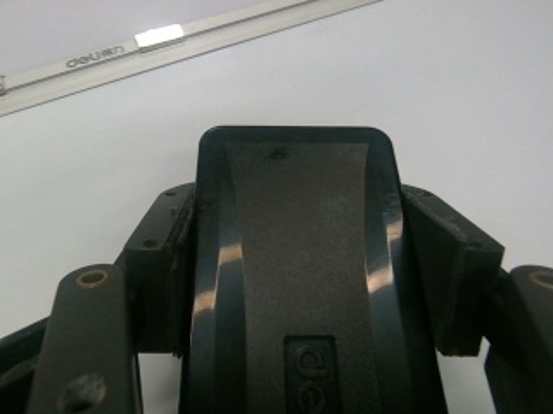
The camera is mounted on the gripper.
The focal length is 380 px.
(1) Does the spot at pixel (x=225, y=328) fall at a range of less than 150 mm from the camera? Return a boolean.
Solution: True
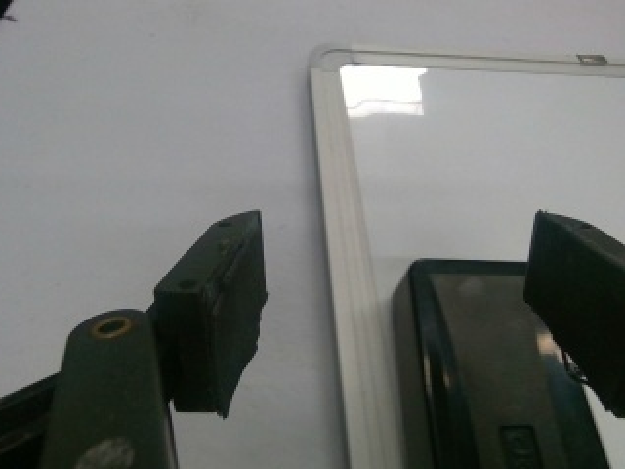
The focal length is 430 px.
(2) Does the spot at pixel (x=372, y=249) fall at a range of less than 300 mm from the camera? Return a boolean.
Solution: True
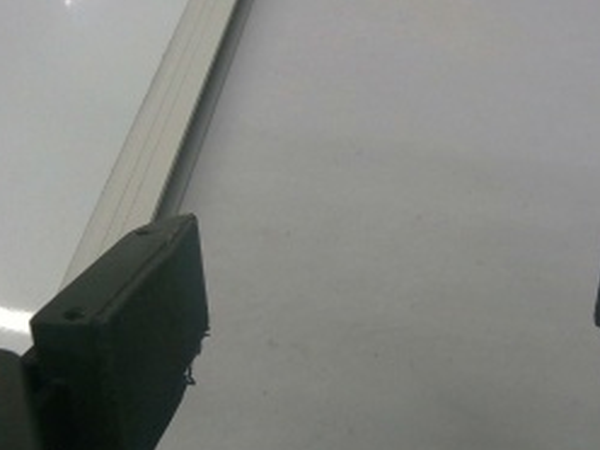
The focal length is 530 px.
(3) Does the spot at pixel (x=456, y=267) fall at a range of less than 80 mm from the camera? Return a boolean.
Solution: False
